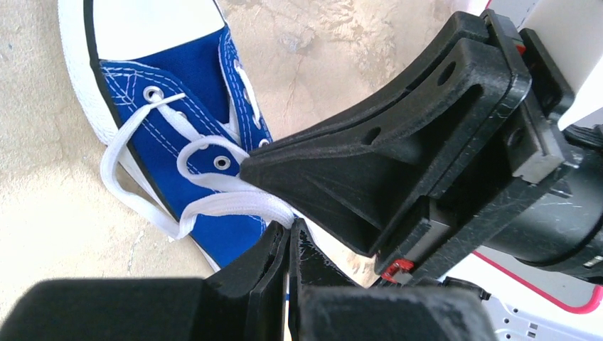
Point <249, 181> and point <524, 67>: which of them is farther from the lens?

point <249, 181>

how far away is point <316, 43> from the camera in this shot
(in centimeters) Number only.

28.5

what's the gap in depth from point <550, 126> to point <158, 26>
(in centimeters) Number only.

6.8

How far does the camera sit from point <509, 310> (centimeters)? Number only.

40.4

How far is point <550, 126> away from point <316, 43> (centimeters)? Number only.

24.0

